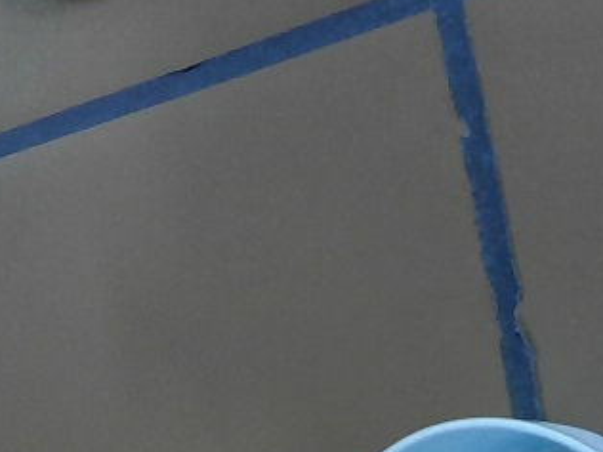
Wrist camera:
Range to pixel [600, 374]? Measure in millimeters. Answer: 241 mm
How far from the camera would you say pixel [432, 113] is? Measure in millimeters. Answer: 270 mm
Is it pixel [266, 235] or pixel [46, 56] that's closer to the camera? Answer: pixel [266, 235]
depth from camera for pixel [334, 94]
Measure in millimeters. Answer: 286 mm
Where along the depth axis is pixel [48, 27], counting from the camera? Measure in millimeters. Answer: 343 mm
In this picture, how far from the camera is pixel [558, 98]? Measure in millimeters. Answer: 254 mm
